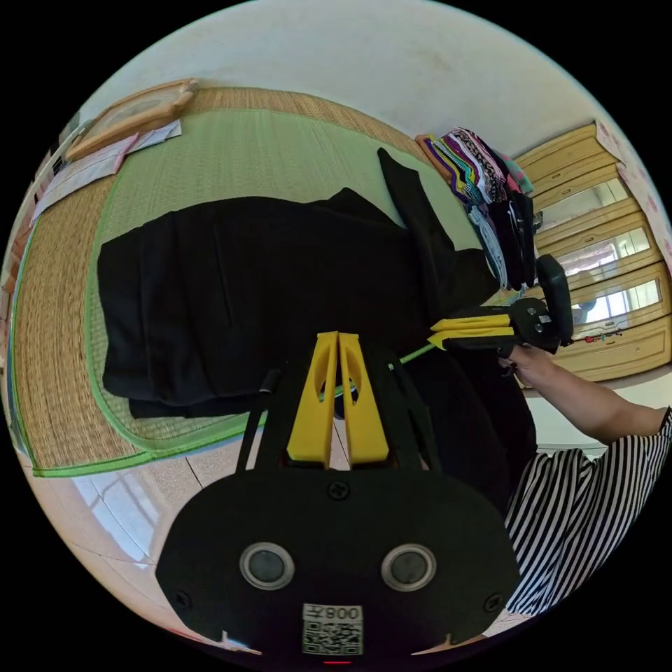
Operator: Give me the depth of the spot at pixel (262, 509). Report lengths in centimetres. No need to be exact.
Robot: 4 centimetres
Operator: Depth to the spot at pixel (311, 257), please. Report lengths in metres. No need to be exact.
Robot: 0.29 metres
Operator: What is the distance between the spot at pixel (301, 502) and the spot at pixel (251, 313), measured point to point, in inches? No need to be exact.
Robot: 9 inches
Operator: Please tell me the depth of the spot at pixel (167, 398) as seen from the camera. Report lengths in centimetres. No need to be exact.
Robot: 17 centimetres
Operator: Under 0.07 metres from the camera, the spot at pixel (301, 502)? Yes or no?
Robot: yes
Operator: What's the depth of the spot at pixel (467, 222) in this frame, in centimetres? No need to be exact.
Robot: 78 centimetres
